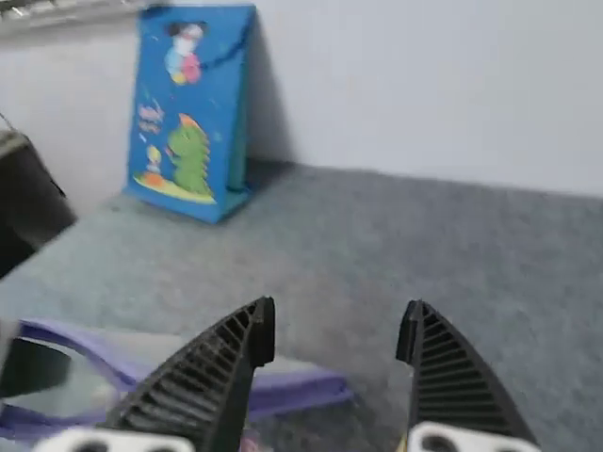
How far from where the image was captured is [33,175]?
1238 mm

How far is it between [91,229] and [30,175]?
0.822m

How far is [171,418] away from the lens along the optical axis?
8.0cm

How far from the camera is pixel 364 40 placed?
0.437m

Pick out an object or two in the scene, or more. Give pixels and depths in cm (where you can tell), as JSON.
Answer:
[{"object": "pouch", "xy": [293, 386]}, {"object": "blue printed gift bag", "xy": [193, 113], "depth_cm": 53.6}]

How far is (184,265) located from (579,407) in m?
0.391

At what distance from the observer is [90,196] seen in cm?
113.1

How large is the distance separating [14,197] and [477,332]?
4.573 feet

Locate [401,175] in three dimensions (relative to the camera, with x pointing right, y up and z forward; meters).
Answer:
(0.111, 0.062, 0.519)

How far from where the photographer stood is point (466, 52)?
1.281 feet

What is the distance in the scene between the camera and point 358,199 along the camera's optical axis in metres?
0.505

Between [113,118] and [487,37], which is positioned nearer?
[487,37]

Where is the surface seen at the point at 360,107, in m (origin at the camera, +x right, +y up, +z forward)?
(0.057, 0.137, 0.491)

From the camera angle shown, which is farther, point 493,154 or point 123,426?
point 493,154

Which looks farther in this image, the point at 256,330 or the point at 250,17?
the point at 250,17

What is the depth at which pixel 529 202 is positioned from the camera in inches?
16.83

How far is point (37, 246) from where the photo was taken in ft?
4.477
